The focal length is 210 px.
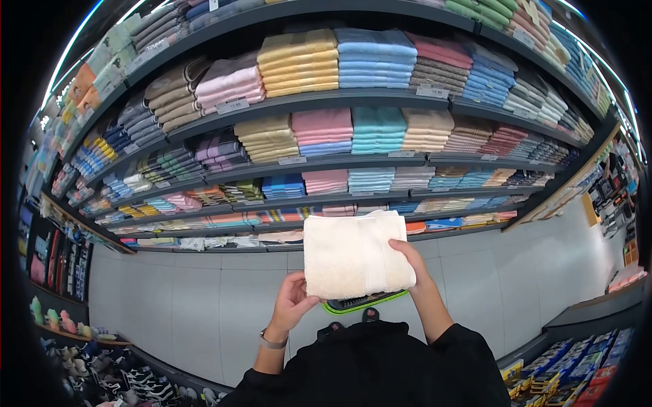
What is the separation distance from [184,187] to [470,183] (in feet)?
4.77

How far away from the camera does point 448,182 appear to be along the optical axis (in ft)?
3.04

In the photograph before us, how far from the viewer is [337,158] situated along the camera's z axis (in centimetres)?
75.2

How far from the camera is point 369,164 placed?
781 mm

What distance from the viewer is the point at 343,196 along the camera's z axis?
39.41 inches

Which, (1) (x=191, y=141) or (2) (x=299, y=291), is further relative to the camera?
(1) (x=191, y=141)

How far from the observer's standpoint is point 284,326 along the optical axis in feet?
1.08

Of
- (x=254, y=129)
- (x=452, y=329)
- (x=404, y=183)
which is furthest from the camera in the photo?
(x=404, y=183)

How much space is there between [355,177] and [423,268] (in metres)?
0.55

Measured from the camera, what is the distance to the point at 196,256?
168.5cm

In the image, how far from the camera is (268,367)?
33.1 cm

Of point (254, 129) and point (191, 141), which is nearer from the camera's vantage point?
point (254, 129)

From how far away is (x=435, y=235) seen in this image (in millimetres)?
1454

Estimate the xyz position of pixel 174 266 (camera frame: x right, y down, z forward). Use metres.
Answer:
(-1.694, 0.522, 1.644)

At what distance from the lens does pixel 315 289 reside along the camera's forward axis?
32.8 centimetres

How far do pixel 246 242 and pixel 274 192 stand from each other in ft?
2.38

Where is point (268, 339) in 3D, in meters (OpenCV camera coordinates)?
(-0.130, 0.237, 0.335)

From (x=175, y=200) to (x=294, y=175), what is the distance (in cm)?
68.6

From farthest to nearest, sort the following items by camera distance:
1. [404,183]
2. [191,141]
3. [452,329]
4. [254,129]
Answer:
[404,183], [191,141], [254,129], [452,329]

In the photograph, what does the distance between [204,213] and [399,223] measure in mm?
1074

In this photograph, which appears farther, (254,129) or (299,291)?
(254,129)

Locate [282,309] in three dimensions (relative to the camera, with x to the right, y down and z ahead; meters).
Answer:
(-0.095, 0.163, 0.334)

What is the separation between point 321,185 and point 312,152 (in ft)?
0.72
